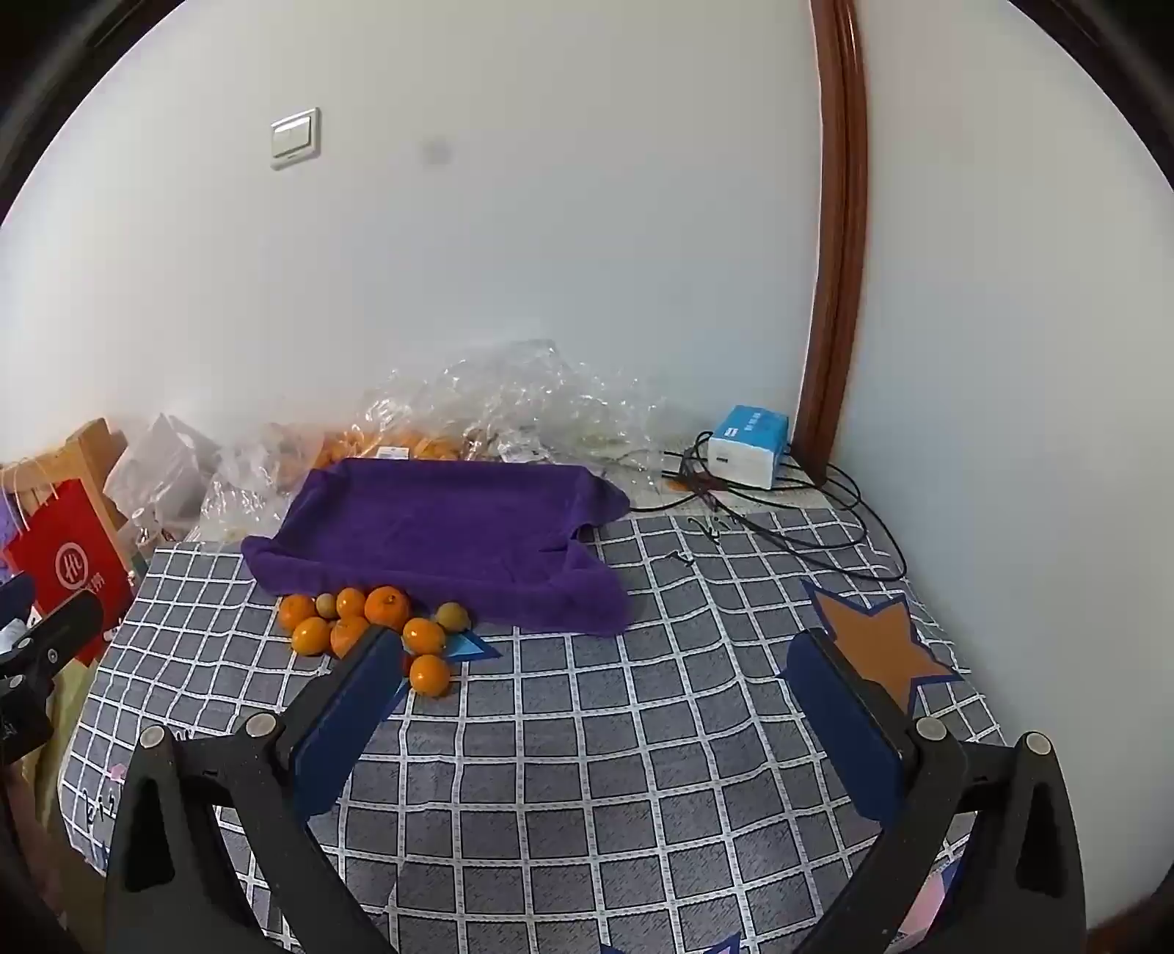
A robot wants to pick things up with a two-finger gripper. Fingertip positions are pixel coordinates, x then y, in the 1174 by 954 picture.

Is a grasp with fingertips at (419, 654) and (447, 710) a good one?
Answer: No

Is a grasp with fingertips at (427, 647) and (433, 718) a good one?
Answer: No

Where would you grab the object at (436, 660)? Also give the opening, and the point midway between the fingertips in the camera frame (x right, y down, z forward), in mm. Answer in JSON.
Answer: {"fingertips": [[402, 693], [462, 667]], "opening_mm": 54, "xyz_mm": [-126, 140, 316]}

